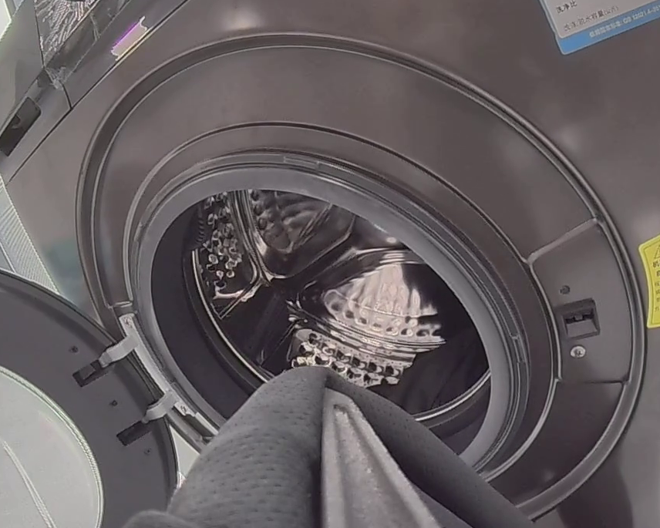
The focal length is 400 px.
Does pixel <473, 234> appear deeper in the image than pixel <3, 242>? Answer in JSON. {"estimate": false}
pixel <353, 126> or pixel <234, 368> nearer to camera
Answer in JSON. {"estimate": "pixel <353, 126>"}
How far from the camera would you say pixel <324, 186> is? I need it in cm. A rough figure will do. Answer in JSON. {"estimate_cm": 22}
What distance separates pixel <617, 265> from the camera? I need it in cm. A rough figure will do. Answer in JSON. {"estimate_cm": 18}
